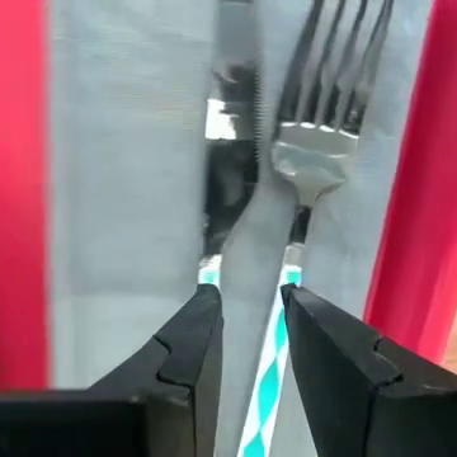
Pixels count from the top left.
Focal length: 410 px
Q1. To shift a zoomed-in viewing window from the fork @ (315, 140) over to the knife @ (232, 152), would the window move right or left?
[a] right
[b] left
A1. b

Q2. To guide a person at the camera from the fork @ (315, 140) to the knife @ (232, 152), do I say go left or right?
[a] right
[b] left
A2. b

